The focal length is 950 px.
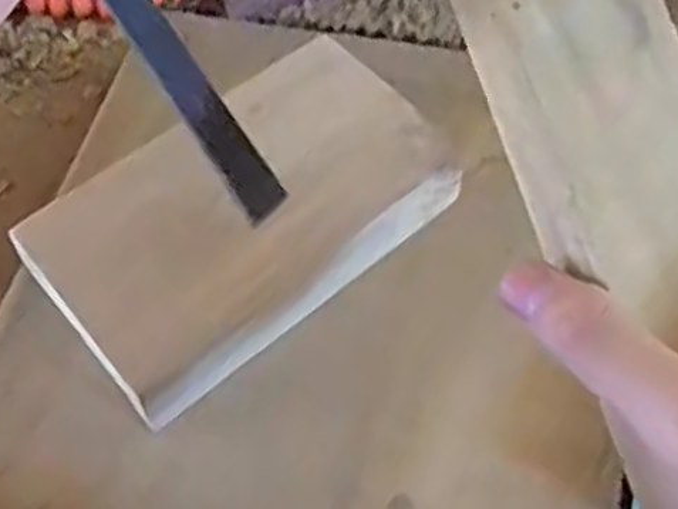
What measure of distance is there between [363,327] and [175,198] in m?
0.093

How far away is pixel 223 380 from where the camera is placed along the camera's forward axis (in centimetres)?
38.2

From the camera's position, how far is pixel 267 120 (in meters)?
0.401

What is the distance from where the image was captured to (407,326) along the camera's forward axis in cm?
39.1

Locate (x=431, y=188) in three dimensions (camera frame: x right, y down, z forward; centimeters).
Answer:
(3.9, -2.8, 39.9)

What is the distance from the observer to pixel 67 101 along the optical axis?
0.483 m

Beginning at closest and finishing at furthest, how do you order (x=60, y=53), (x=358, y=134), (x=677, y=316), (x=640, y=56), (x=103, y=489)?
(x=677, y=316), (x=640, y=56), (x=103, y=489), (x=358, y=134), (x=60, y=53)

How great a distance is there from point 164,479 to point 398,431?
0.091 metres

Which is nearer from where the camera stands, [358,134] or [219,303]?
[219,303]

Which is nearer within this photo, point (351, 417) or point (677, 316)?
point (677, 316)

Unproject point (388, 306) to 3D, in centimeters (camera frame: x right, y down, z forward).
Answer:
(2.1, 2.2, 39.8)

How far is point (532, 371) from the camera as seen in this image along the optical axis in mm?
374

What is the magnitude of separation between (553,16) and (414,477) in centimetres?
18.1

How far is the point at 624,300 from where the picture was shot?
0.232 meters

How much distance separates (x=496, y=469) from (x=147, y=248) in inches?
6.25

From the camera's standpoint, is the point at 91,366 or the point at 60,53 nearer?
the point at 91,366

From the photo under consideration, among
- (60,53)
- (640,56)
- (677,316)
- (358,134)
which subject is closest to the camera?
(677,316)

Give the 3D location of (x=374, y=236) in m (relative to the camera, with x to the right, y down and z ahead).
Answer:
(0.015, -0.007, 0.393)

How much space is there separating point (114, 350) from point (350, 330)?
0.100 m

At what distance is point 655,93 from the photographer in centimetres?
25.9

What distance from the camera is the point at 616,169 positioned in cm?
24.7

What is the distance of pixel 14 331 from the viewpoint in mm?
394

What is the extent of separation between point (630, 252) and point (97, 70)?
334mm
